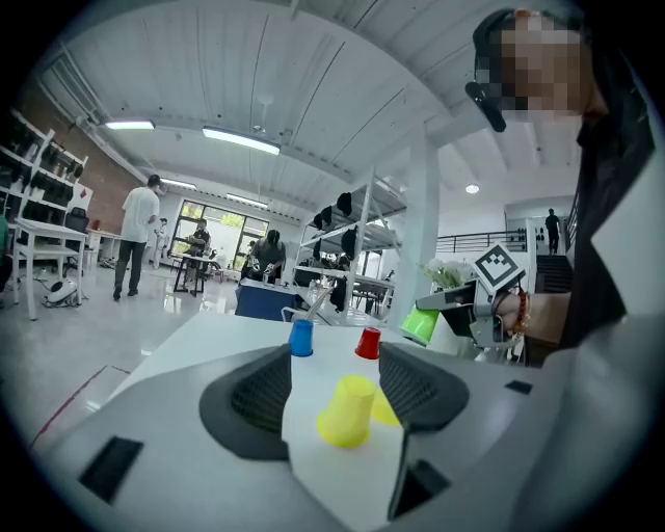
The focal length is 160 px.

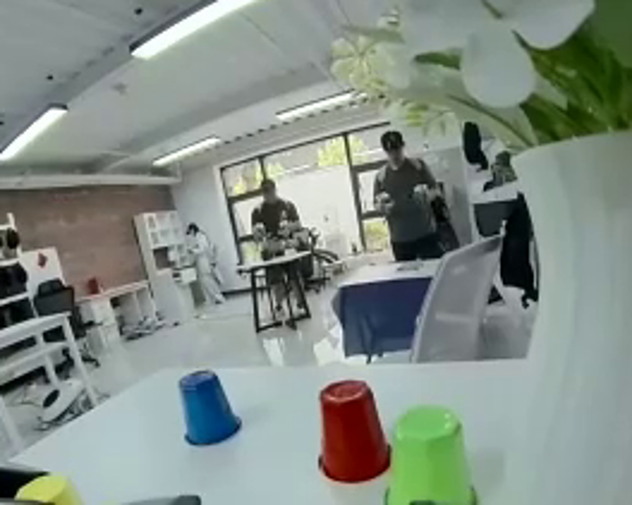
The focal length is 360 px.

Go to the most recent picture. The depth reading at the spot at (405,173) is 277 centimetres.
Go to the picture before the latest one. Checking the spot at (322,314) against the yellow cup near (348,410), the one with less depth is the yellow cup near (348,410).
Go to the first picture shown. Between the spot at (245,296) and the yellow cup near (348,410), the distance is 180 centimetres.
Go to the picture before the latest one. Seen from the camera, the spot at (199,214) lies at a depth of 384 centimetres.
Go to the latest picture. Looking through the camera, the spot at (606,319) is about 10 centimetres away.
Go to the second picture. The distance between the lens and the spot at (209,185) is 559 centimetres.
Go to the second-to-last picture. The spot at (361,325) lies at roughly 130 centimetres from the camera.
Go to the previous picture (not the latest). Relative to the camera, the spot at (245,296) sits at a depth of 163 centimetres.
